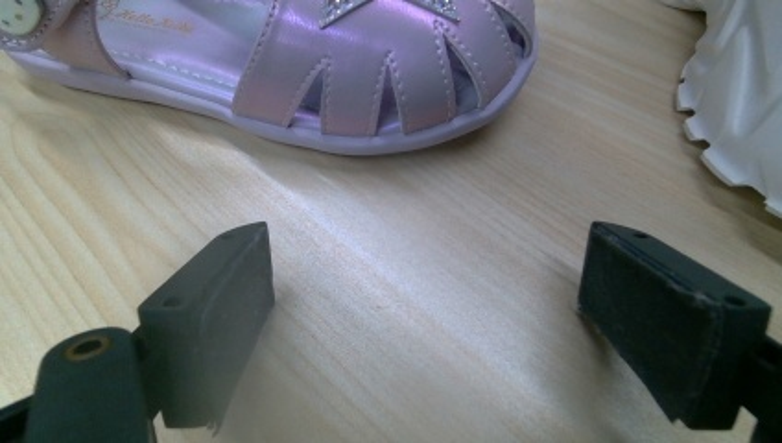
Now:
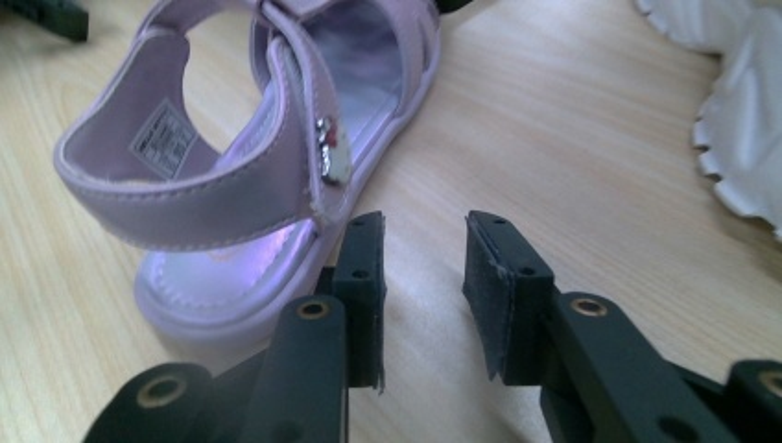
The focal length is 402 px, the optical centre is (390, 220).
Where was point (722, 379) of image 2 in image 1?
hidden
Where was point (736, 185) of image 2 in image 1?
[726, 152]
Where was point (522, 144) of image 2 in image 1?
hidden
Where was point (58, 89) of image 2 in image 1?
out of view
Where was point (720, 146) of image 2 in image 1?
[709, 111]
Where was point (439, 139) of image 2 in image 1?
hidden
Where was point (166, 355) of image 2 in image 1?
hidden
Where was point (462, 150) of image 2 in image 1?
hidden
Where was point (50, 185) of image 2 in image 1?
out of view
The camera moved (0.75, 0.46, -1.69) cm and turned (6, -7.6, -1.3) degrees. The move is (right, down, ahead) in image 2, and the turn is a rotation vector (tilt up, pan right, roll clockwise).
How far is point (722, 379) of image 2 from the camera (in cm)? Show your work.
In image 1: hidden, so can't triangulate
Depth ~ 9.3 cm
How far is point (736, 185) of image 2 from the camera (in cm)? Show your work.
In image 1: (726, 152)
Lens distortion: small
Corrected for the turn = (726, 152) rotated by (-6, 7.6, 1.3) degrees = (825, 198)
Parallax in x = 825 - 736 = 89 px
Pixels from centre = 825 - 390 = 435 px
Depth = (focal length * move right - pixels from centre * move ahead) / parallax = (402 * 0.75 - 435 * (-1.69)) / 89 = (301.5 - (-735.15)) / 89 = 1036.65 / 89 = 11.6 cm
